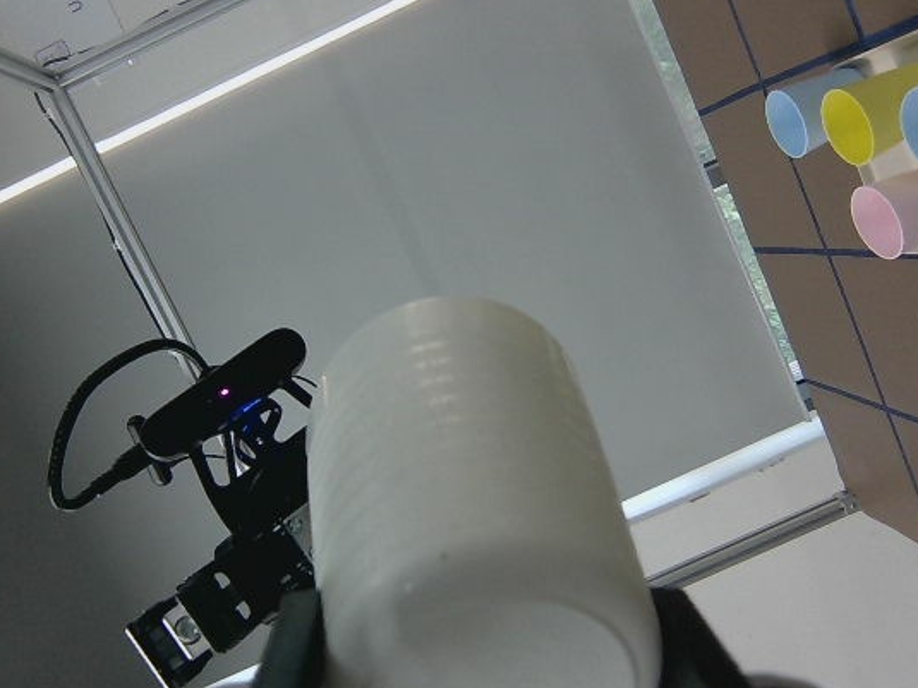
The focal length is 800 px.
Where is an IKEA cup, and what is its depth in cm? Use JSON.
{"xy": [862, 127], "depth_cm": 74.0}
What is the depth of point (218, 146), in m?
2.263
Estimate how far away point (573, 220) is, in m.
2.288
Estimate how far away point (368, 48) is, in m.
2.224
